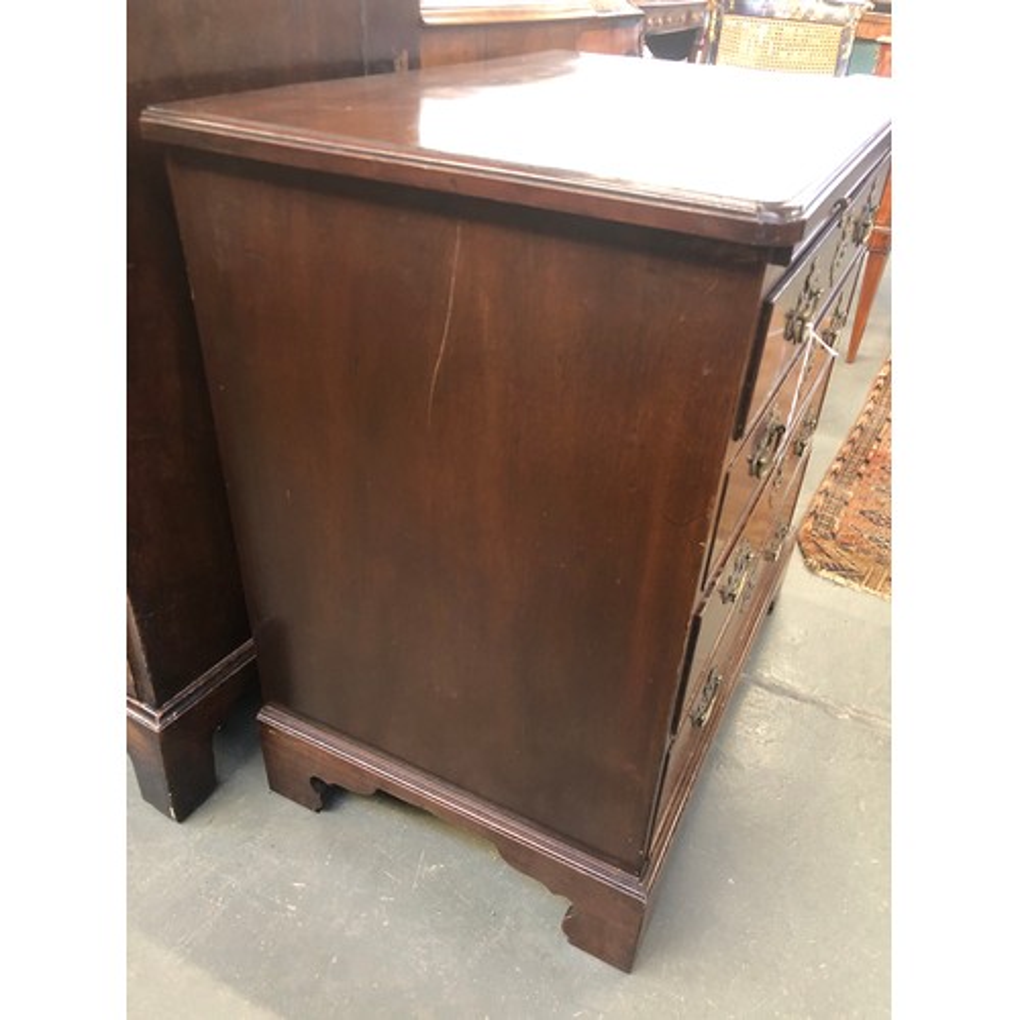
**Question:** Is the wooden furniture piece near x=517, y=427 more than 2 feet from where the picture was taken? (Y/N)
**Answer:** Y

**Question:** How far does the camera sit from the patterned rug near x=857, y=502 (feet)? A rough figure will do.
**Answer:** 8

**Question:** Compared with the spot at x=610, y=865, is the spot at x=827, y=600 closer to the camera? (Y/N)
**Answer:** N

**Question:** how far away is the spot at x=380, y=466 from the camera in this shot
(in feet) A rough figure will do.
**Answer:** 4

